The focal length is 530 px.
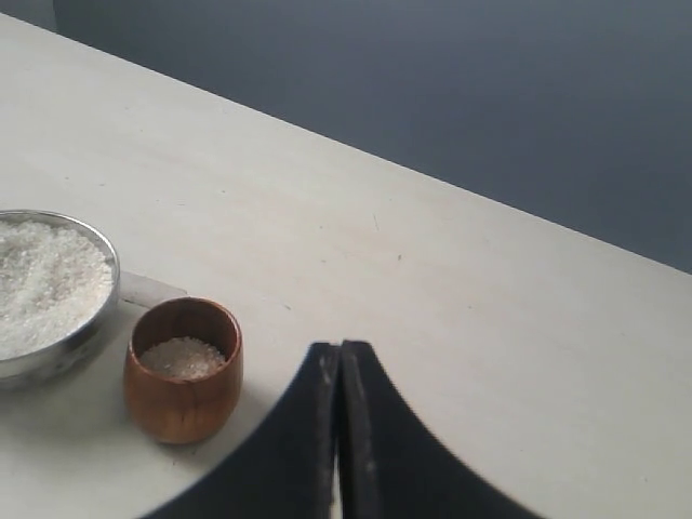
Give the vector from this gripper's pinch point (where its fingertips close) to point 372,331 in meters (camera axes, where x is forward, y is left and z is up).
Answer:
(0.348, -0.025, -0.050)

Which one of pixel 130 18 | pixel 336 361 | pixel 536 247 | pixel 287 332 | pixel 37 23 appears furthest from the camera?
pixel 37 23

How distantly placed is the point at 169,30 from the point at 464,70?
1.931 ft

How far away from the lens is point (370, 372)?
0.100m

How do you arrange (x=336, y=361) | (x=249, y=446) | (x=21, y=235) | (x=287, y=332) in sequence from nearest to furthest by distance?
(x=249, y=446), (x=336, y=361), (x=21, y=235), (x=287, y=332)

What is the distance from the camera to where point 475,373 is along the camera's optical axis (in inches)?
17.98

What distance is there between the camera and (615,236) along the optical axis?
95.0 centimetres

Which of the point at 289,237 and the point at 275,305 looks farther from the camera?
the point at 289,237

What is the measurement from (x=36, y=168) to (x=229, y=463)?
1.842 feet

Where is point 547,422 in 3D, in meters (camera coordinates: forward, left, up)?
(0.434, -0.164, -0.149)

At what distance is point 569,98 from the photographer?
0.850 m

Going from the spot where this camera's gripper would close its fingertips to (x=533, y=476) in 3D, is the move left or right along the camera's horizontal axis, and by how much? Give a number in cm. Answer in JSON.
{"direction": "right", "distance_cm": 13.9}

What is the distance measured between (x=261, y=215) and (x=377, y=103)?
1.632ft

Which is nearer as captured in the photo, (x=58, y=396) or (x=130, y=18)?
(x=58, y=396)

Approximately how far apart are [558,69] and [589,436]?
595mm

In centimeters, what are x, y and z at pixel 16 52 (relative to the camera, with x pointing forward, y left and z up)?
(70.6, 43.0, 24.3)

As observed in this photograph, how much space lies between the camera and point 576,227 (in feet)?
3.176

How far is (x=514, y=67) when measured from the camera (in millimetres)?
854

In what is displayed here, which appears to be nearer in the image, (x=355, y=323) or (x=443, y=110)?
(x=355, y=323)

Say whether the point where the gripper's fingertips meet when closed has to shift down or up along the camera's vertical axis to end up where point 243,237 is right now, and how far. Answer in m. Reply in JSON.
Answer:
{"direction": "up", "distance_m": 0.032}

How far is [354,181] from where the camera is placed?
0.645 m

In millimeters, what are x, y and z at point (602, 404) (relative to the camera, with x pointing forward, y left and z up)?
(460, -221, -143)

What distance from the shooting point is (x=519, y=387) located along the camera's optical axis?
1.494ft

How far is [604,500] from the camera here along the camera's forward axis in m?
0.392

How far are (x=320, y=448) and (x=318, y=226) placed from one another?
0.491 meters

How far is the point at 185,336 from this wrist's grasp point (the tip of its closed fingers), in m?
0.278

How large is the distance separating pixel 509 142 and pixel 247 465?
3.037ft
